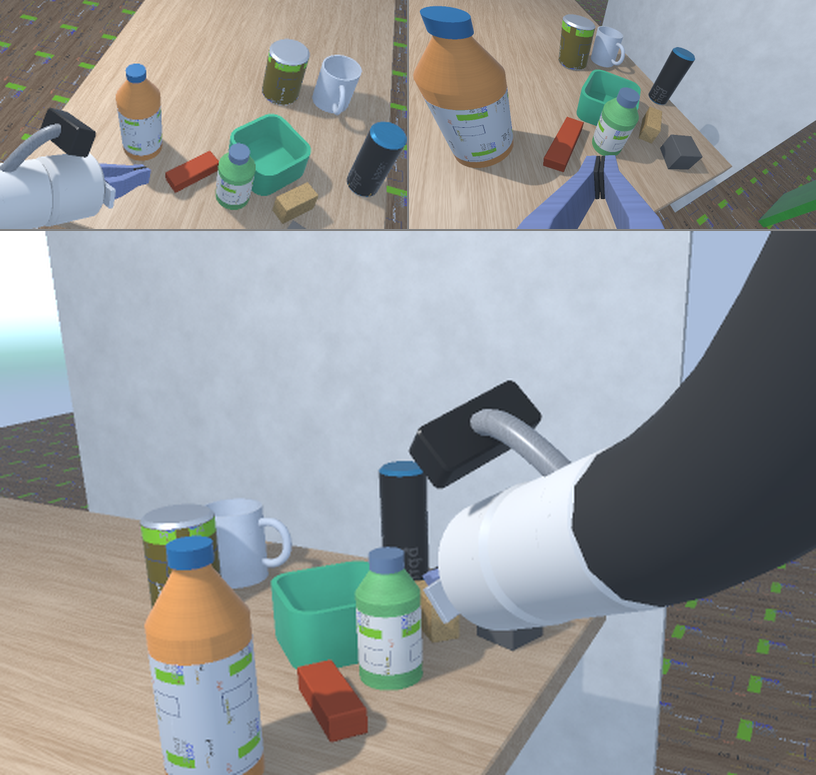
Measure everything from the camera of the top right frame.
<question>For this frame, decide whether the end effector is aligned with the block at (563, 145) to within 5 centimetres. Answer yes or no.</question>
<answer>No.</answer>
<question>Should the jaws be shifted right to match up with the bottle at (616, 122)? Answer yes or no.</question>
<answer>Yes.</answer>
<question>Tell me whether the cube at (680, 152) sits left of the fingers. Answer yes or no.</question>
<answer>No.</answer>
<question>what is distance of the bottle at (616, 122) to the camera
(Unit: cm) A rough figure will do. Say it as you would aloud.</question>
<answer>Twenty-five centimetres.</answer>
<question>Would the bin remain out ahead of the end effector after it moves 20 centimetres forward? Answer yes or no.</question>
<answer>Yes.</answer>
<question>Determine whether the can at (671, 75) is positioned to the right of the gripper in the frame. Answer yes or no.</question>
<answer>Yes.</answer>
